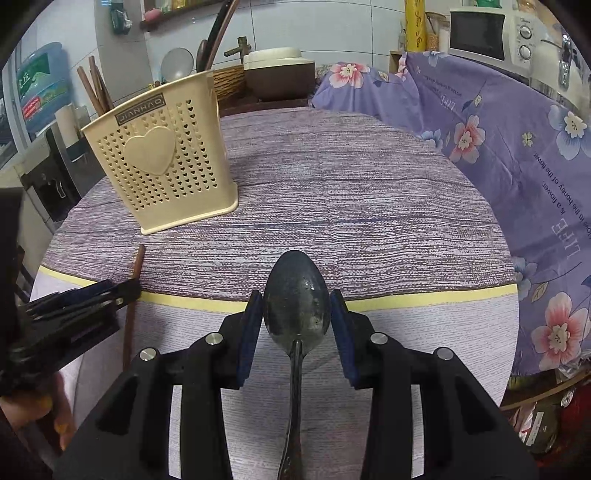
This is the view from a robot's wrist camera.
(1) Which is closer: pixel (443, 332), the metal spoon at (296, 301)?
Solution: metal spoon at (296, 301)
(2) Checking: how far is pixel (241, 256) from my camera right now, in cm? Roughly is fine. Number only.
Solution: 21
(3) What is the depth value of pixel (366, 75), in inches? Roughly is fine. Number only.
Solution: 23
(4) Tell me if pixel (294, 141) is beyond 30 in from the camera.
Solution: no
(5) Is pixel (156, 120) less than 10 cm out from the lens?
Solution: no
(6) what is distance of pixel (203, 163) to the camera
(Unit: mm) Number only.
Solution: 202
